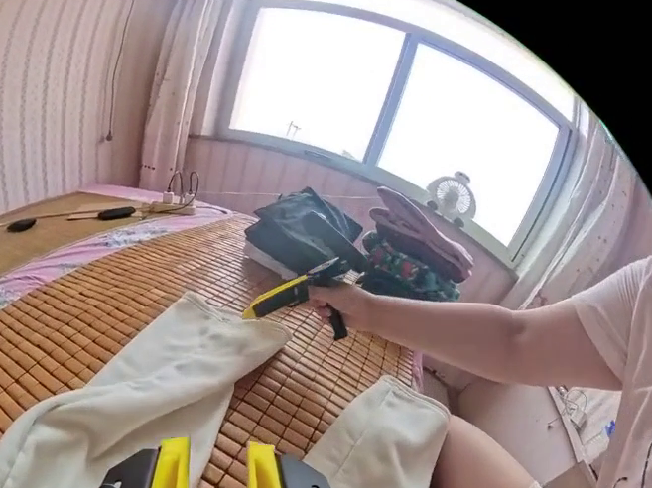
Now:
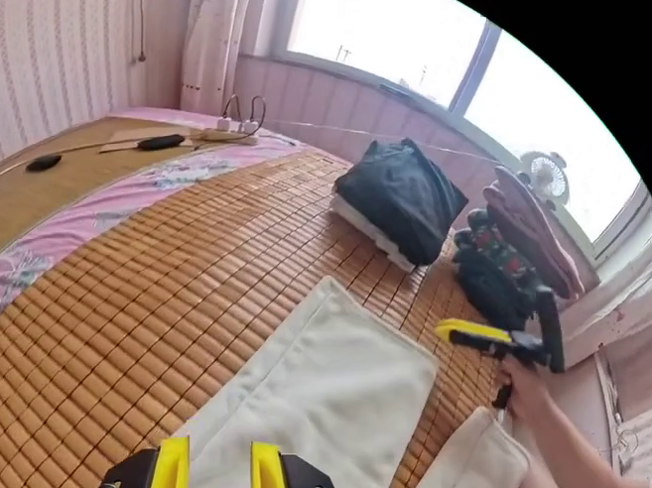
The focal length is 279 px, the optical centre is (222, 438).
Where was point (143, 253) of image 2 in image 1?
[89, 289]
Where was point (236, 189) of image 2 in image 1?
[169, 247]
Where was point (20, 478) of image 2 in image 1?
out of view
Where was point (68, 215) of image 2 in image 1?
[36, 264]
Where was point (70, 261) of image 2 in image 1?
[33, 294]
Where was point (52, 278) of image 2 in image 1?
[17, 305]
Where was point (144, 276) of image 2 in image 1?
[87, 303]
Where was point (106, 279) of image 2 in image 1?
[59, 305]
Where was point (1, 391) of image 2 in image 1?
out of view
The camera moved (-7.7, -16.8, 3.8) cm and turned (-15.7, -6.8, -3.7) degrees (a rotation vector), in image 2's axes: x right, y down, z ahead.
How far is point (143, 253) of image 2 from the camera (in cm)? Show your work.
Same point in image 1: (89, 289)
Lens distortion: too large to triangulate
Depth by eye ~ 42.9 cm
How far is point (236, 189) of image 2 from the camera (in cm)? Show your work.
Same point in image 1: (169, 247)
Lens distortion: too large to triangulate
Depth by eye ~ 52.5 cm
